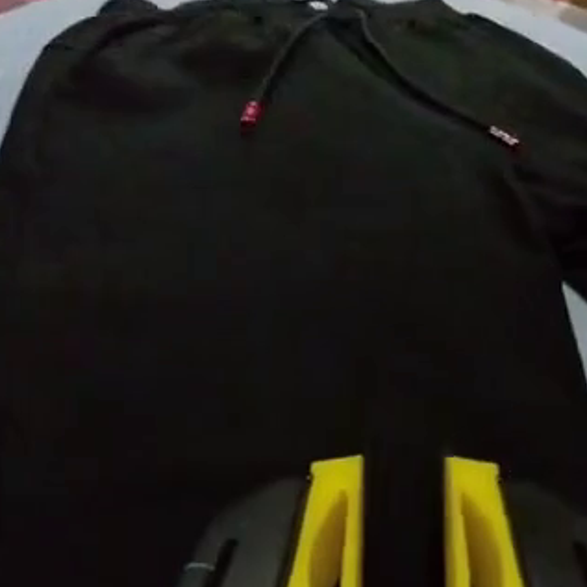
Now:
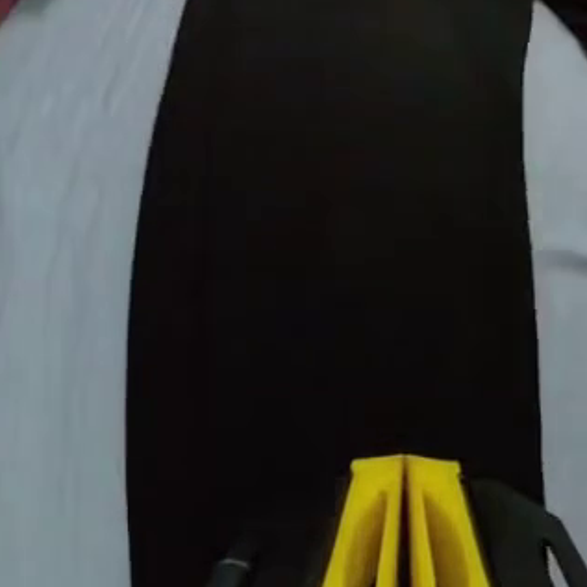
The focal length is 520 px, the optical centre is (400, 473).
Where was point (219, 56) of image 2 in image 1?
out of view
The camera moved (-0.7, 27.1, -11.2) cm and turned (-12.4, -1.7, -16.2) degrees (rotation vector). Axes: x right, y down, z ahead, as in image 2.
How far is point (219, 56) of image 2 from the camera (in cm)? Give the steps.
In image 1: out of view, so can't triangulate
Depth ≈ 23.6 cm
